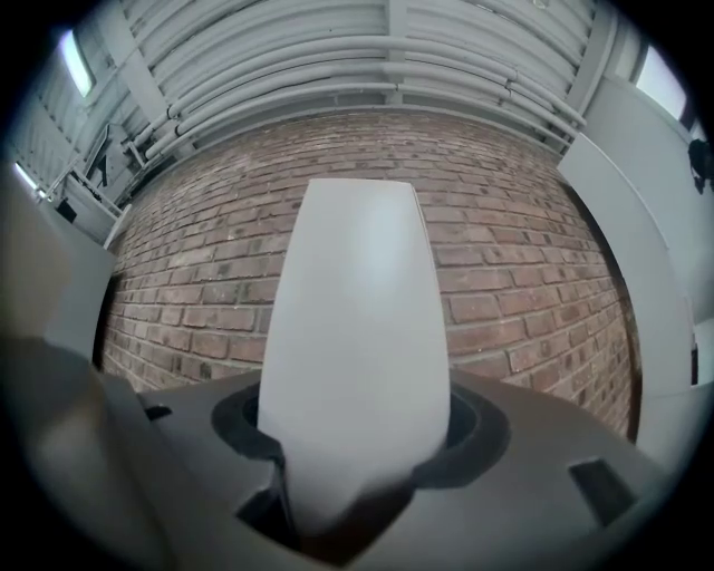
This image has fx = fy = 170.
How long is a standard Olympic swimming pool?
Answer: 50 metres
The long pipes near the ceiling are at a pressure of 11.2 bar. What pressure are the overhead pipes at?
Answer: 11.2 bar
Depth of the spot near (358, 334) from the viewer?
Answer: 5.7 centimetres
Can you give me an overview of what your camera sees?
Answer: A smooth, pale, tapered piece rises in the middle of the view, with dark grey parts around its base. Behind it is a reddish-brown brick surface, with pale panels to either side. Above are a ridged white ceiling, long pipes and some bright lights.
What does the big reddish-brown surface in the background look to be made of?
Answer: It looks to be made of bricks with mortar between them.
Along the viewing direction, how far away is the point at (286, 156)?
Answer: 54.2 centimetres
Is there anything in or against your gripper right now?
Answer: A smooth, pale, tapered piece
